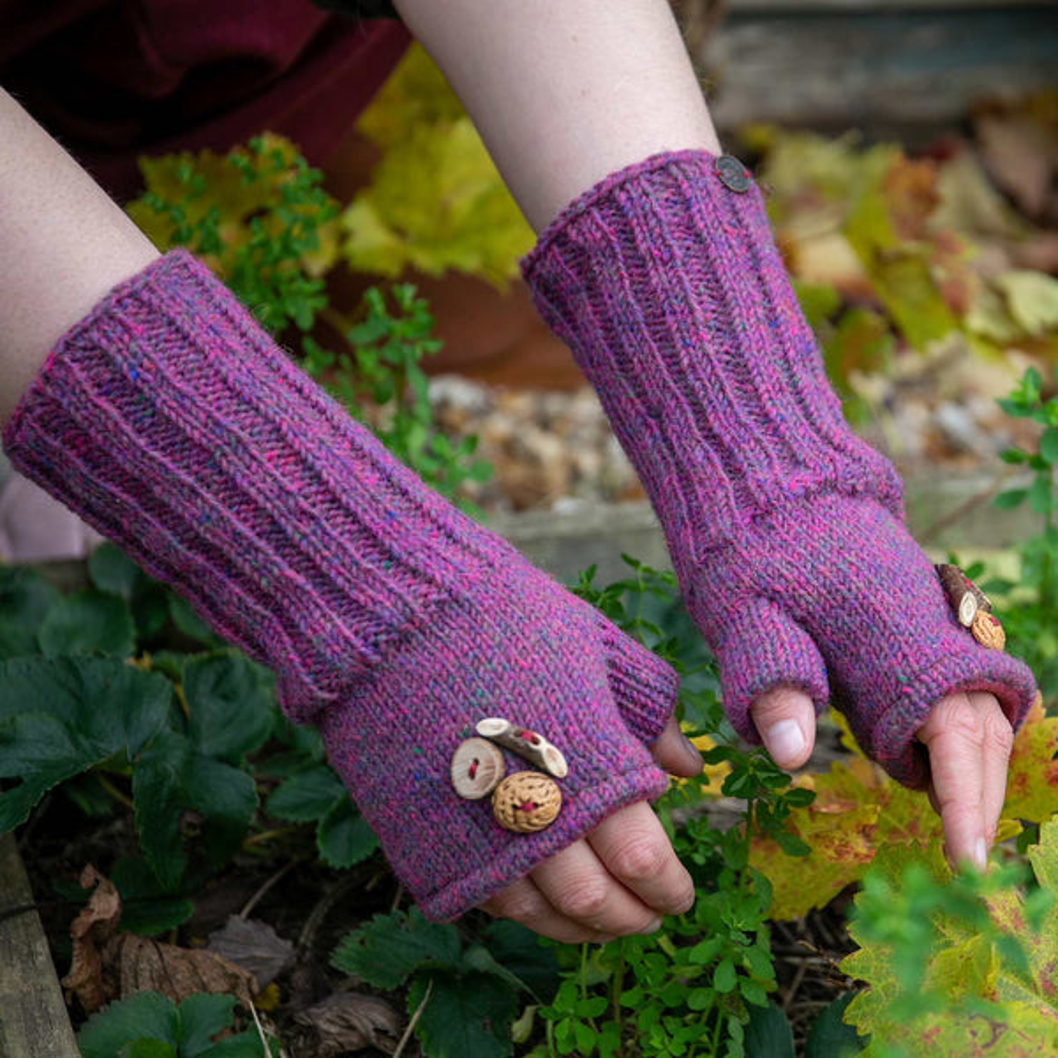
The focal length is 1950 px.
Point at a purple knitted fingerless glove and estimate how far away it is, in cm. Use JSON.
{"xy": [757, 459], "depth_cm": 60.2}
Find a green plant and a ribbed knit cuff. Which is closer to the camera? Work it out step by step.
Green plant: at (291, 290), depth ≈ 78.9 cm
Ribbed knit cuff: at (699, 350), depth ≈ 61.5 cm
Comparison: 61.5 < 78.9
Closer: ribbed knit cuff
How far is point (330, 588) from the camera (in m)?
0.575
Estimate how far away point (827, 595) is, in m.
0.581
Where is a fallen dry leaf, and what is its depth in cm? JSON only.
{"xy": [138, 958], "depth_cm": 63.6}
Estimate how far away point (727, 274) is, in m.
0.620
